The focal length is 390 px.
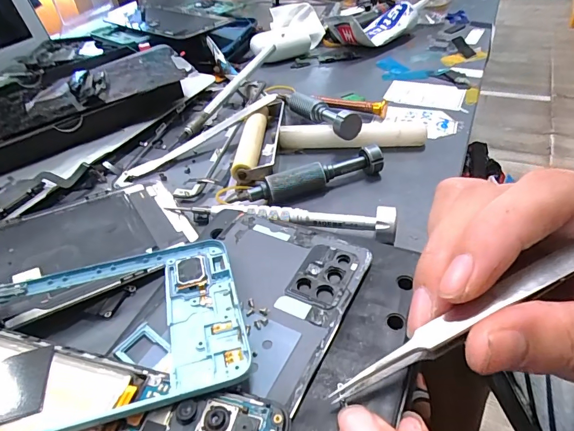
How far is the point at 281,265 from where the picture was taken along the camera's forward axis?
0.18m

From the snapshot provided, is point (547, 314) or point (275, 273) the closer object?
point (547, 314)

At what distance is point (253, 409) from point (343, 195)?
14.1 cm

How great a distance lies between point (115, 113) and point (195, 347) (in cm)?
21.5

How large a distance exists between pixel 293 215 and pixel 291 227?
0.67 inches

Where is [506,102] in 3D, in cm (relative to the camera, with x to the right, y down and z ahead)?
(93.4, -47.8, 165.7)

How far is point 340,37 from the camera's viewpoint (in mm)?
400

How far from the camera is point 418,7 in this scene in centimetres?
41.7

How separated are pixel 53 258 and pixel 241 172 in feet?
0.37

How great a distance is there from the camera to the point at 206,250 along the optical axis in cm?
18.1

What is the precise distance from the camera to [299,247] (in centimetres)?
18.2

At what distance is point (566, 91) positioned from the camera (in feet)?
5.67

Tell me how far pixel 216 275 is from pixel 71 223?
0.10m

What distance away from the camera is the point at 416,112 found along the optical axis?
0.975 ft

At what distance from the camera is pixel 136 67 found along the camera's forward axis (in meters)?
0.32

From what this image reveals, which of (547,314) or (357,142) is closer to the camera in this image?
(547,314)

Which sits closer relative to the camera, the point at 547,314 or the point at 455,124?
the point at 547,314

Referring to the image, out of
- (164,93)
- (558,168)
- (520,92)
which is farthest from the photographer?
(520,92)

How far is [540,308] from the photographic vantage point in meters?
0.12

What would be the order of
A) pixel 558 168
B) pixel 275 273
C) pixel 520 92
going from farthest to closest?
1. pixel 520 92
2. pixel 558 168
3. pixel 275 273

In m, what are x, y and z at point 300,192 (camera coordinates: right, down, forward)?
(0.008, -0.014, 0.231)

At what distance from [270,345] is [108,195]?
15.0cm

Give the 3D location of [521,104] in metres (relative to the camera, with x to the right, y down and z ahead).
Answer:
(0.998, -0.470, 1.658)
